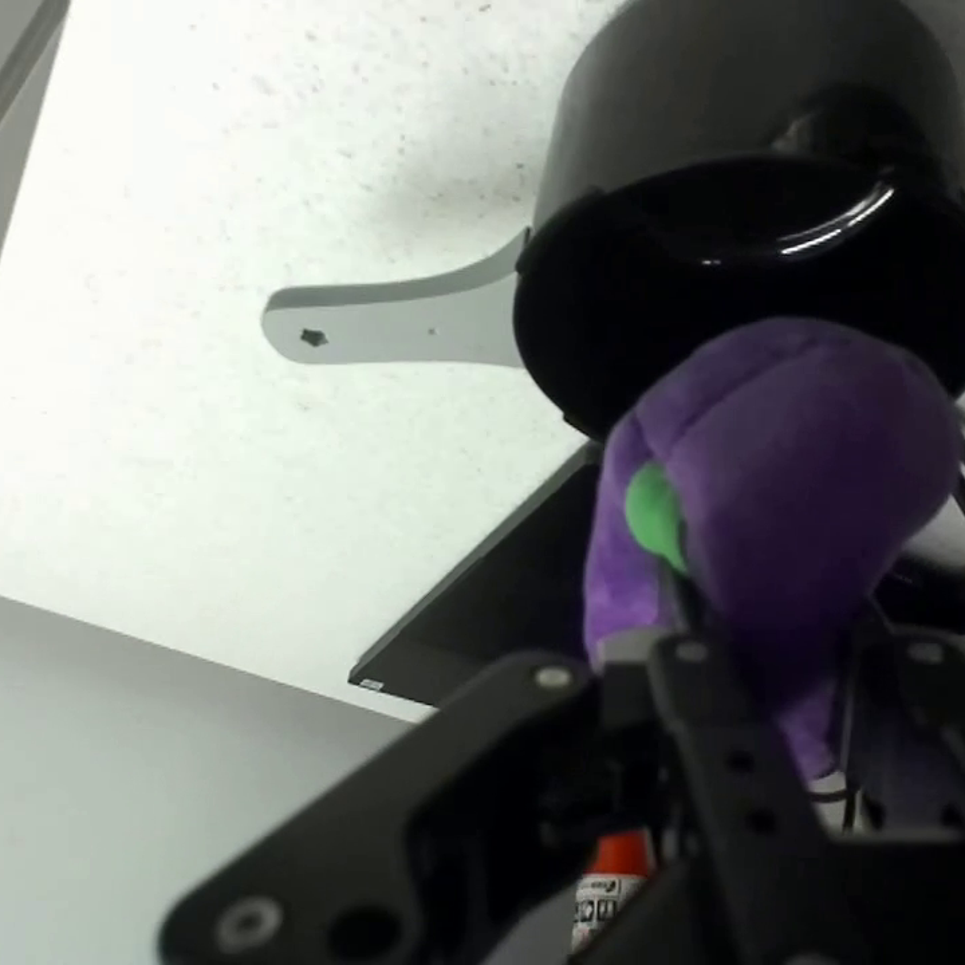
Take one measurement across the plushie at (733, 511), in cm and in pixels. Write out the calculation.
Actual span ≈ 5.1 cm
Opposite edges: (604, 456), (882, 576)
Span in pixels = sqrt((882 - 604)^2 + (576 - 456)^2) = 303 px
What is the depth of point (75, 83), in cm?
28.8
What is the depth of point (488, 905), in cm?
11.0
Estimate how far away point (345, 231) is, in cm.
32.8
